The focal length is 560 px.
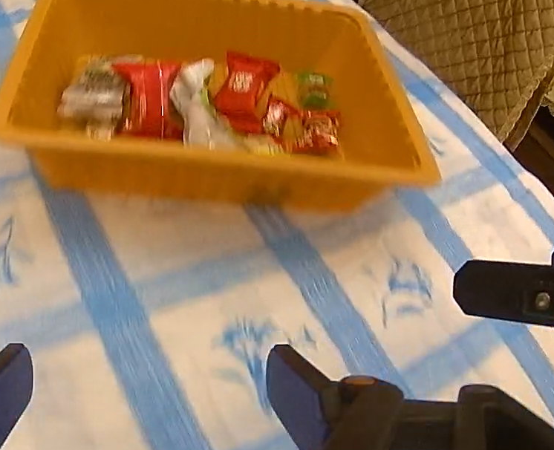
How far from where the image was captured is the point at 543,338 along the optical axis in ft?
1.182

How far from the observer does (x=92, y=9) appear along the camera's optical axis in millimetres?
411

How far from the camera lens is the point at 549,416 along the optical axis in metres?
0.320

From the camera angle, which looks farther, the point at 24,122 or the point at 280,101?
the point at 280,101

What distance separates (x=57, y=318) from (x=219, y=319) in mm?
90

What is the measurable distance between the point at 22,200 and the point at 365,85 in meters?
0.267

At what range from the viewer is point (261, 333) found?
30.7 cm

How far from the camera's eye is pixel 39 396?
0.818 ft

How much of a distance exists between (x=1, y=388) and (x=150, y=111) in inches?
11.36

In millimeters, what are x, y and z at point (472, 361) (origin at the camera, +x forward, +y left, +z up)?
(333, -128, -85)

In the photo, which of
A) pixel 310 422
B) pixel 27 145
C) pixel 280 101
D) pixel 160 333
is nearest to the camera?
pixel 310 422

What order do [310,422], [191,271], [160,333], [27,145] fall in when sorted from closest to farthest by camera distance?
[310,422] < [27,145] < [160,333] < [191,271]

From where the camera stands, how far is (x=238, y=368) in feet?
0.951

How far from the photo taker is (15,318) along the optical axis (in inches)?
10.71

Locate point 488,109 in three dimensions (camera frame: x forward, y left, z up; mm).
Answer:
(910, -378, 195)

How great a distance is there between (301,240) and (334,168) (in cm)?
6.3

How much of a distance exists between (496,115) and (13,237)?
83.1 cm

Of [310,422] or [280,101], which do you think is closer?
[310,422]

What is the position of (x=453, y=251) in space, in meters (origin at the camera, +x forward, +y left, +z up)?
(0.390, -0.130, -0.019)

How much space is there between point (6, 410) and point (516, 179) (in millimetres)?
466

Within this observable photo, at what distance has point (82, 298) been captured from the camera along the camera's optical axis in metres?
0.292

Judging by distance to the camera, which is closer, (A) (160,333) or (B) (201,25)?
(A) (160,333)

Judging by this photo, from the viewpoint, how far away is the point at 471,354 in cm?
33.5
